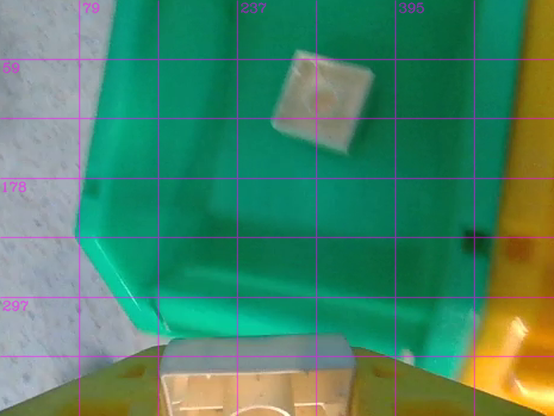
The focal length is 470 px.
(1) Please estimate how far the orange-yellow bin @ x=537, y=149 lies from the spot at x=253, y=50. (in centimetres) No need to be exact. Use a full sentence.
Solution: The direct distance between the orange-yellow bin @ x=537, y=149 and the spot at x=253, y=50 works out to 14 centimetres.
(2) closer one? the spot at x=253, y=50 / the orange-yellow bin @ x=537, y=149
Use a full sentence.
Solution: In this photo, of the spot at x=253, y=50 and the orange-yellow bin @ x=537, y=149, the one closer to the camera is the orange-yellow bin @ x=537, y=149.
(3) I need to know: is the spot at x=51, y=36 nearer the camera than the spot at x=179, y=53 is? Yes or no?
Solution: no
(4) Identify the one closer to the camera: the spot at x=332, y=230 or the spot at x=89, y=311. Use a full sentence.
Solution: The nearer to the camera, of the spot at x=332, y=230 and the spot at x=89, y=311, is the spot at x=332, y=230.
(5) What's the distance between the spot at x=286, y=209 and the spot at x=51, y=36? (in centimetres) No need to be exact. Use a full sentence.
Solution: Going straight from the spot at x=286, y=209 to the spot at x=51, y=36 covers 17 centimetres.
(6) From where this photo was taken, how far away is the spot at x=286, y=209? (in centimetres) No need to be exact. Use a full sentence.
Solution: From where the picture was taken, the spot at x=286, y=209 is about 21 centimetres away.
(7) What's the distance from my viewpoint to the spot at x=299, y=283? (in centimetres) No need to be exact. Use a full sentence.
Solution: The spot at x=299, y=283 appears at a camera distance of 20 centimetres.
